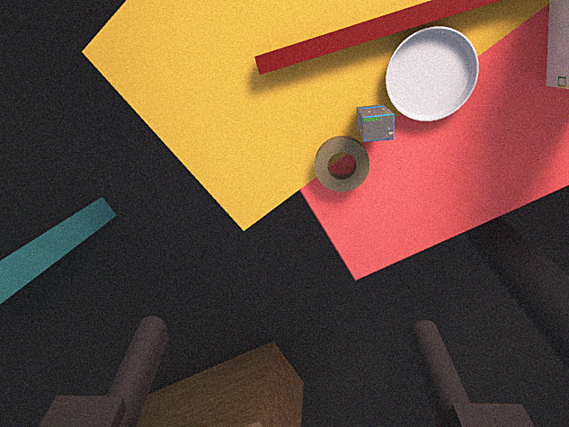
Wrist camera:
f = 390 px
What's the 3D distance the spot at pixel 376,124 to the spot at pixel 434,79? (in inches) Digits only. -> 4.1
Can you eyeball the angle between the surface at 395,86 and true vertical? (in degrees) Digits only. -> 89
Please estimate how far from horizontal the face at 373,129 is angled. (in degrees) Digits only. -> 0
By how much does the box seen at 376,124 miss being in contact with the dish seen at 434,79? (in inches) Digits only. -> 0.3
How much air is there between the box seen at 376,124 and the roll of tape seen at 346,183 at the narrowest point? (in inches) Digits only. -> 0.4
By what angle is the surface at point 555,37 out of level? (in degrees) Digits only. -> 90
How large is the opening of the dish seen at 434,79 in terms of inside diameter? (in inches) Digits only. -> 3.4
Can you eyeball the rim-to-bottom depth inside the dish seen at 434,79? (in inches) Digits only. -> 0.5
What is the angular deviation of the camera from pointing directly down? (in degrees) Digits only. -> 23
